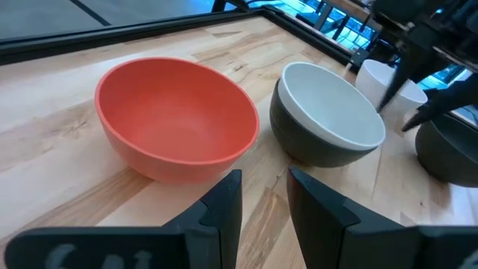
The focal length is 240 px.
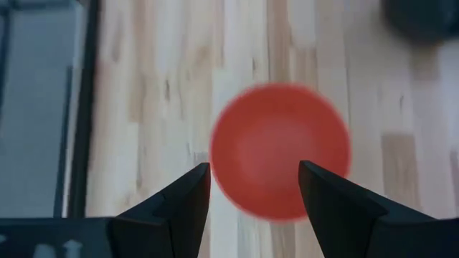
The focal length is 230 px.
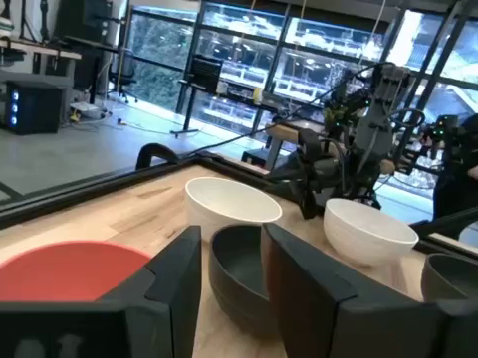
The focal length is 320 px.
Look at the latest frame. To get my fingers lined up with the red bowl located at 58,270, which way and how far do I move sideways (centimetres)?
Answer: left by 13.2 centimeters
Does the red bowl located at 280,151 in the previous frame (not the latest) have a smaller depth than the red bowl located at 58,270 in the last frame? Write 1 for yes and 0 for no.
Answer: 0
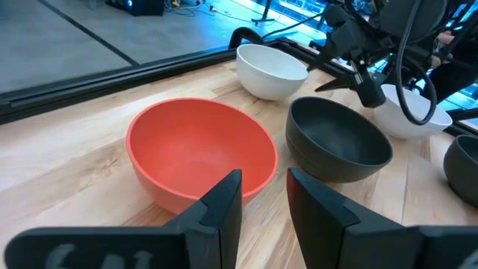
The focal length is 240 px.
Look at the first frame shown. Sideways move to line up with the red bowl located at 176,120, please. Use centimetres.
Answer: left by 8.9 centimeters
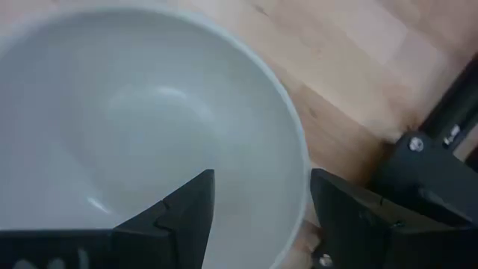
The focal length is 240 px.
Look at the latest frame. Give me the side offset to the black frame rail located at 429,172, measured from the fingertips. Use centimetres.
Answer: right by 12.6 centimeters
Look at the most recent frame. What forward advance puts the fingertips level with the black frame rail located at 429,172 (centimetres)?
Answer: 5.6 centimeters
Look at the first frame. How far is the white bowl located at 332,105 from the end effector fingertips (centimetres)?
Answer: 29.5 centimeters
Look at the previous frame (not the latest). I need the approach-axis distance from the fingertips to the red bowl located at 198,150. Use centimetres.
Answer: 18.7 centimeters
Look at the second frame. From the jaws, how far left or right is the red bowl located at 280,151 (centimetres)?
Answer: right by 5.5 centimeters
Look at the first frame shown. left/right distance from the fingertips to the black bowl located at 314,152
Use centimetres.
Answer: right by 7.3 centimeters
